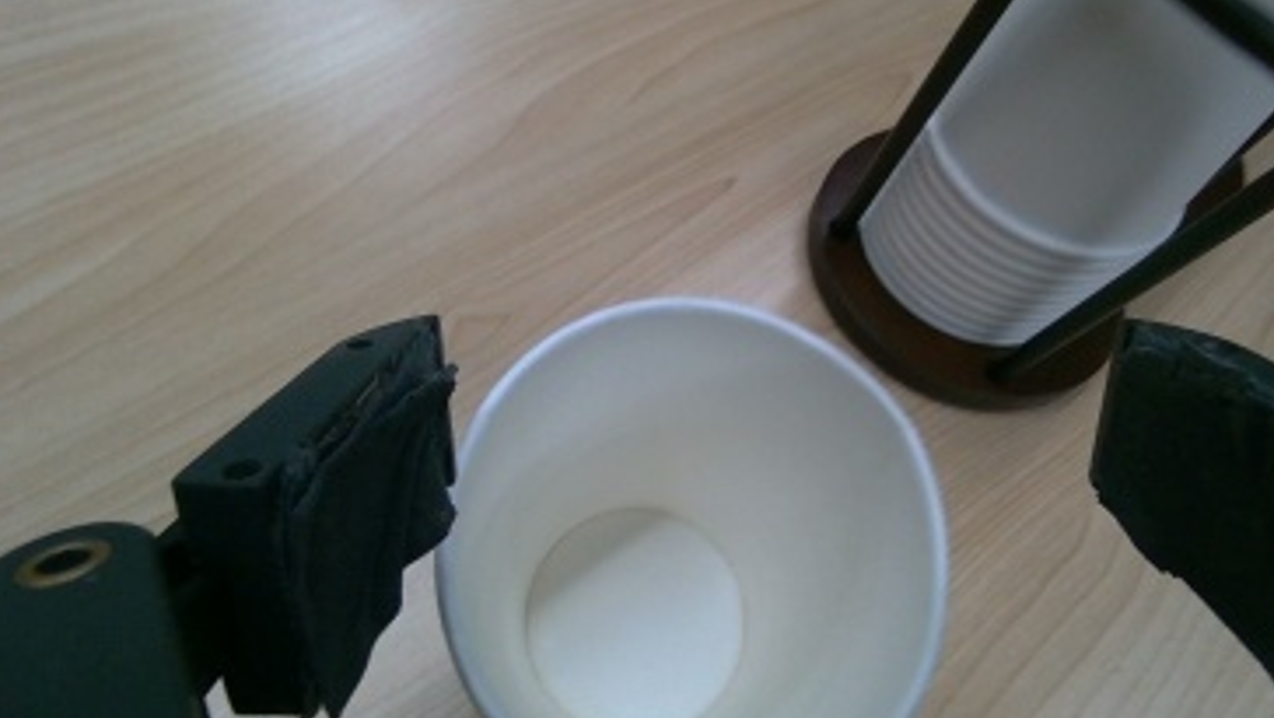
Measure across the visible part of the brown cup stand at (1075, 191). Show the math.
Real size ~ 7.0 cm
Opposite edges: (931, 74), (1173, 271)
Size in the image = sqrt((1173 - 931)**2 + (271 - 74)**2) = 312 px
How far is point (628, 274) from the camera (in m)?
0.235
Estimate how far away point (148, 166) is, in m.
0.223
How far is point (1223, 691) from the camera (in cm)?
20.5
